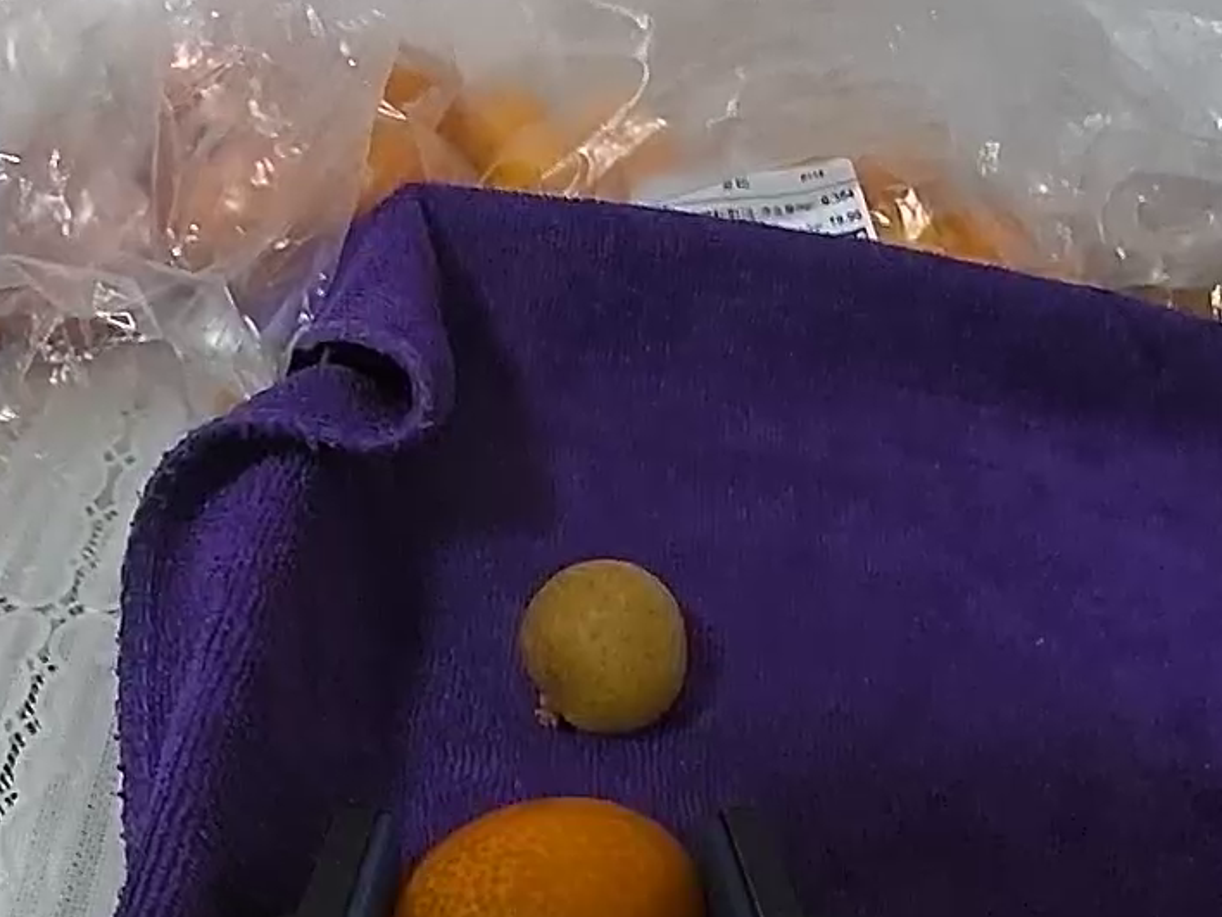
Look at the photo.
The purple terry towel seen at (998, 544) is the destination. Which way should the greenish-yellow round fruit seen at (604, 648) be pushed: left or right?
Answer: right
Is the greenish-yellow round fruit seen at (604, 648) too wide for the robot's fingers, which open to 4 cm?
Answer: no
